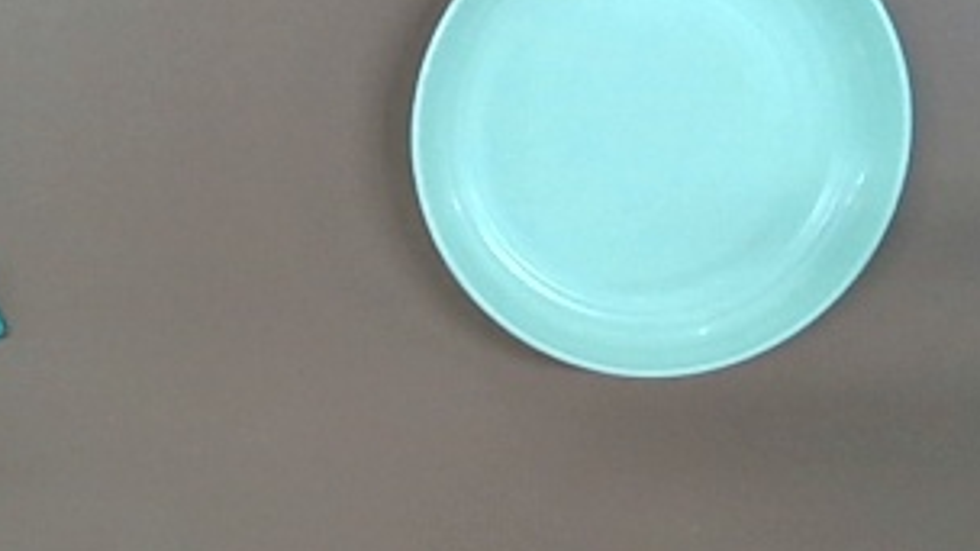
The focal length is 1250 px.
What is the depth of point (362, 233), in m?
0.532
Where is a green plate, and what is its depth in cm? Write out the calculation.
Location: (665, 107)
Opposite edges: (414, 128), (910, 128)
Apparent size = 910 - 414 = 496 px
Real size ≈ 19.7 cm
Depth = focal length * real size / apparent size = 1250 * 19.7 / 496 = 49.6 cm
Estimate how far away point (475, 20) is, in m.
0.498
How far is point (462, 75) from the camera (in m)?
0.506
